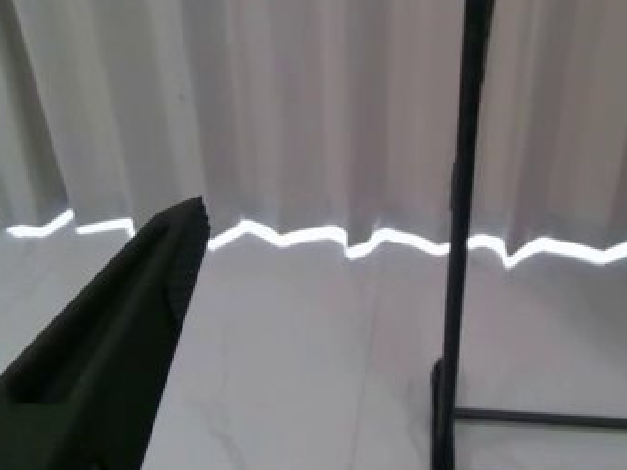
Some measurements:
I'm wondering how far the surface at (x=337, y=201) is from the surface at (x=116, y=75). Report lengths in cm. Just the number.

55.6

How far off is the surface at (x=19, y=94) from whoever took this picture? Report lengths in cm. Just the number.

146.0

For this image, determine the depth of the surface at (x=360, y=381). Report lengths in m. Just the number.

1.106

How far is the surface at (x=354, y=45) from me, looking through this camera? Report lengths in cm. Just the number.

125.7

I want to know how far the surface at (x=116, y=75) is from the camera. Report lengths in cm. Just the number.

137.4

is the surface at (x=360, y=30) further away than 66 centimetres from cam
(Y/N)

Y

